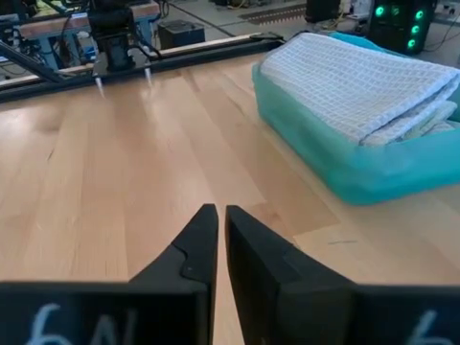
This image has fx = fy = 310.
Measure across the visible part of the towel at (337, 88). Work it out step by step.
Real span ≈ 20.4 cm
Edges: (260, 69), (448, 116)
Span in the image = √((448 - 260)² + (116 - 69)²) = 194 px
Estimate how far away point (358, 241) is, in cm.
25.8
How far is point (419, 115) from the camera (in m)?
0.259
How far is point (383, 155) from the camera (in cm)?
25.5
